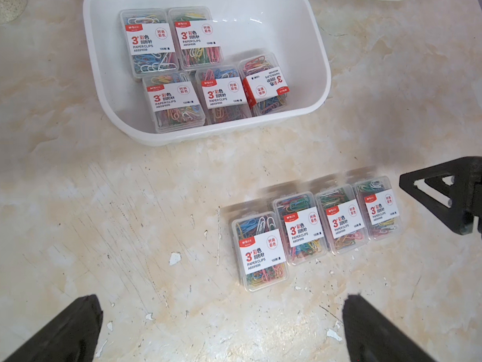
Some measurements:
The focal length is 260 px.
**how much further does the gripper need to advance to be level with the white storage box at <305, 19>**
0.286 metres.

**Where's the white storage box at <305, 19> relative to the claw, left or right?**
Right.

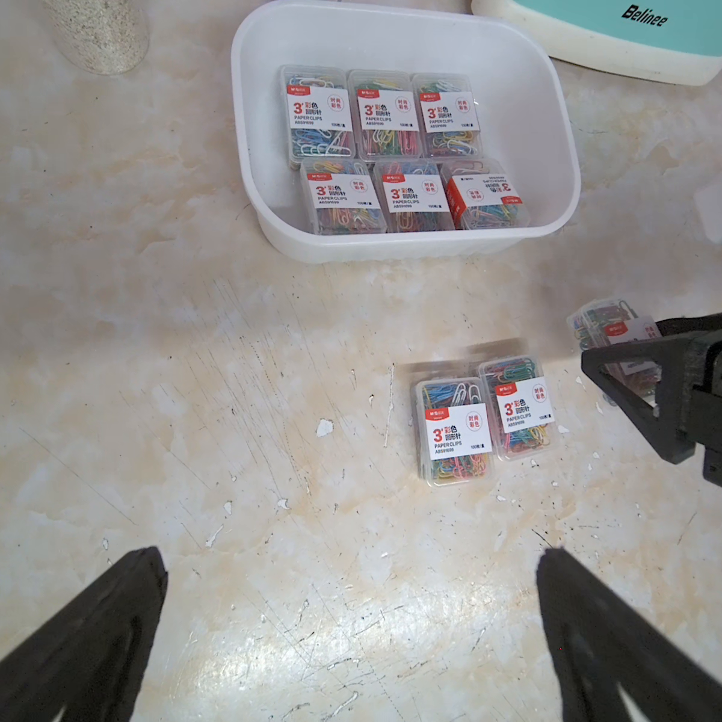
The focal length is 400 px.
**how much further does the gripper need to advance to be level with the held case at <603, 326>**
0.186 metres.

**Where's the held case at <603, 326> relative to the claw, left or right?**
Right.

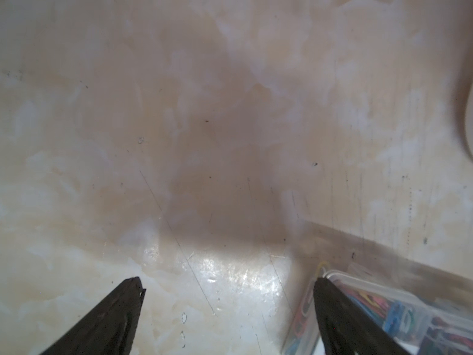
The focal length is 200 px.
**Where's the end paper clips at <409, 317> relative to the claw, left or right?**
Right.

